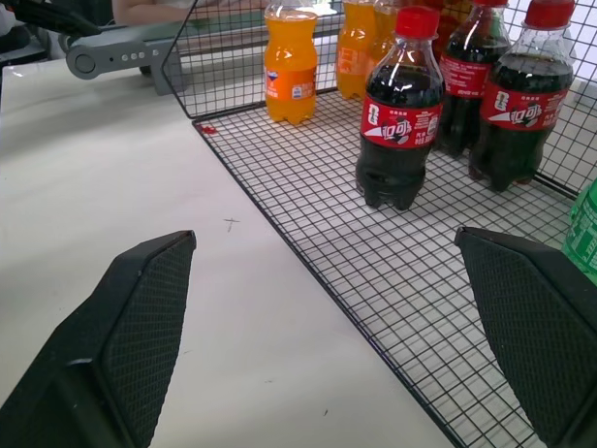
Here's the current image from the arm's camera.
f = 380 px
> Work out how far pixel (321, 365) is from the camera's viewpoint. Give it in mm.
226 millimetres
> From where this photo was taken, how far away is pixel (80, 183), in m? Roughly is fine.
0.37 metres
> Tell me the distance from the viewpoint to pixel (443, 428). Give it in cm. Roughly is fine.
20 centimetres
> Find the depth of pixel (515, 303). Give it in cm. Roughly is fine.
8 centimetres
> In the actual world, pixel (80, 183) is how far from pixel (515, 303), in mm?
392 millimetres
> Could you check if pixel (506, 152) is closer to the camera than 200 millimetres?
no
